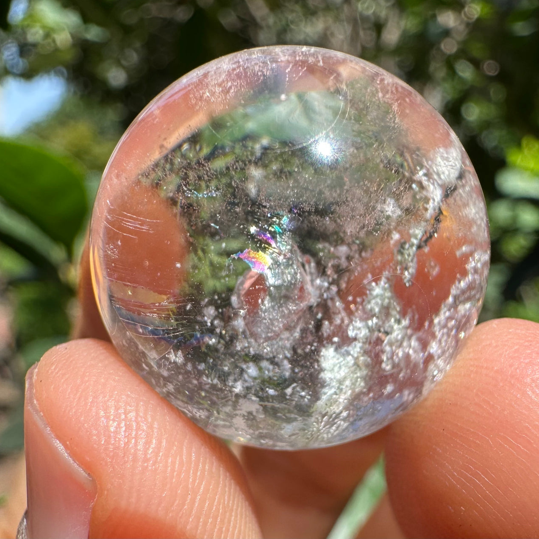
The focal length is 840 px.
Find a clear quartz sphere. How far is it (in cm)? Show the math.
Location: (289, 245)
Edges: (252, 49), (326, 444)
Apparent size = √((326 − 252)² + (444 − 49)²) = 402 px
Actual size ≈ 3.0 cm
Depth = focal length × actual size ÷ apparent size = 840 × 3.0 ÷ 402 = 6.3 cm
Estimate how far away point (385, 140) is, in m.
0.063
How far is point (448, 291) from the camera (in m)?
0.065
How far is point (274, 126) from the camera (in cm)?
6.2
